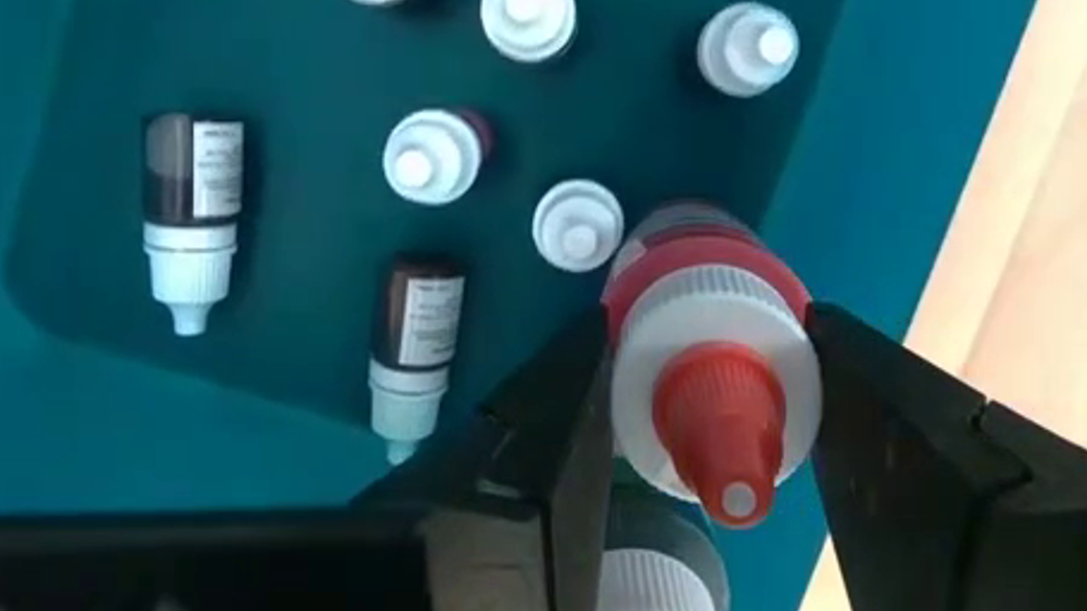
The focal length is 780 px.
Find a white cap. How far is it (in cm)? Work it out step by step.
Pixel: (581, 220)
Edge pixels: (578, 180), (578, 270)
Size in the image = 270 - 180 = 90 px
True size: about 1.8 cm
Distance = focal length * true size / size in the image = 780 * 1.8 / 90 = 15.6 cm
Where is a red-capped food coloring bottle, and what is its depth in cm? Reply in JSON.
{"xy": [717, 375], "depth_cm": 8.9}
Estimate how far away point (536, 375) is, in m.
0.082
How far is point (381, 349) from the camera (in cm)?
17.0
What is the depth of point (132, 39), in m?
0.171
